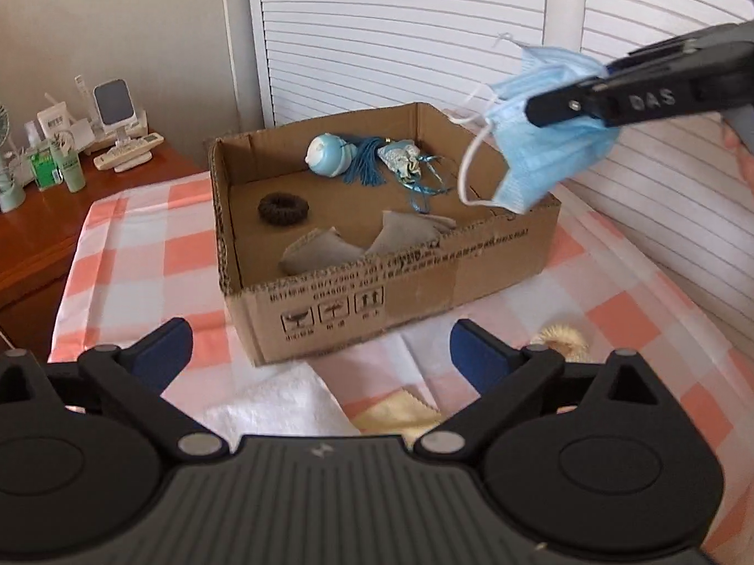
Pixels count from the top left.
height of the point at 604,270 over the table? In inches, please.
0.0 inches.
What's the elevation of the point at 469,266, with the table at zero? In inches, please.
1.8 inches.
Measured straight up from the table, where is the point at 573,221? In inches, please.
0.0 inches.
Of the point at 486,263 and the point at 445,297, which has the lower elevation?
The point at 445,297.
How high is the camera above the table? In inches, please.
9.2 inches.
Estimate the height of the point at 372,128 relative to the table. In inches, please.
1.9 inches.
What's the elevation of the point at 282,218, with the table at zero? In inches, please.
0.9 inches.
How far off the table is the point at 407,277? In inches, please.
2.2 inches.
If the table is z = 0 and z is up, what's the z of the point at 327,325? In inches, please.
1.2 inches.
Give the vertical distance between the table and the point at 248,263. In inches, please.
0.6 inches.
